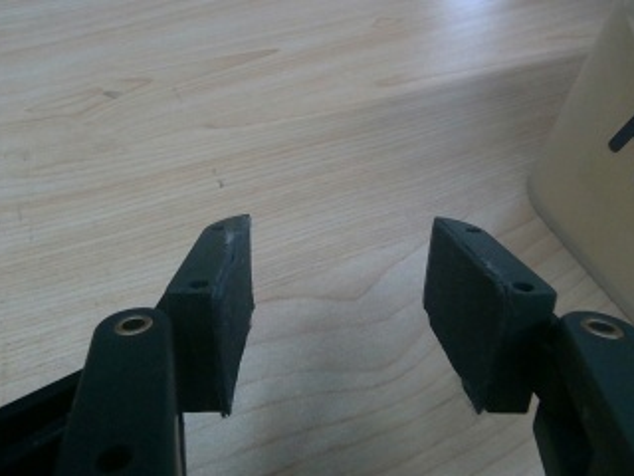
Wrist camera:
Point (609,233) is how far from point (36,199)?
Options: 10.0 cm | 31.5 cm | 21.5 cm | 14.6 cm
Answer: 21.5 cm
Which one is less deep in the scene, point (113,219) or point (80,90)?
Options: point (80,90) | point (113,219)
Answer: point (113,219)
How much more distant from the viewpoint is point (220,205) than point (609,233)?
Options: 1.0 cm | 0.6 cm | 1.7 cm | 2.8 cm
Answer: 2.8 cm
Give me the direct distance from point (308,246) to point (220,205).
Options: 1.8 cm | 2.7 cm | 4.1 cm
Answer: 4.1 cm
which one is more distant point (48,78) or point (308,246)
Options: point (48,78) | point (308,246)
Answer: point (48,78)
